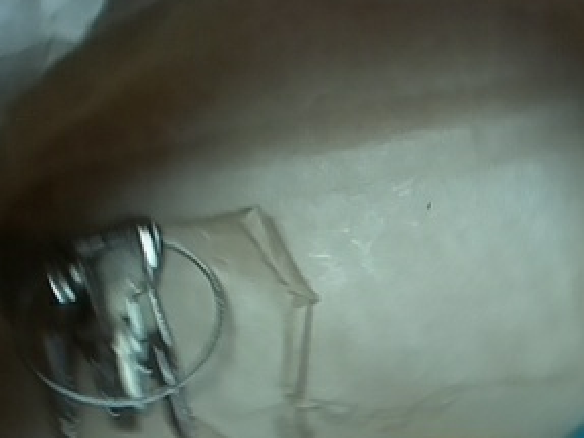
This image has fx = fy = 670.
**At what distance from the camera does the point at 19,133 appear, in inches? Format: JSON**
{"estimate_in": 5.4}

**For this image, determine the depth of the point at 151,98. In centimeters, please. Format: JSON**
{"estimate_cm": 17.3}

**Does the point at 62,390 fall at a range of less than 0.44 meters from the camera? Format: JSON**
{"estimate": true}

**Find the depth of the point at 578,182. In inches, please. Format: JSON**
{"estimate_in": 6.8}

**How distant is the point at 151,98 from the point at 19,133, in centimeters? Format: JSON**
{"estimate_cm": 4.3}

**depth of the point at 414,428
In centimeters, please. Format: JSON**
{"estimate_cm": 17.3}

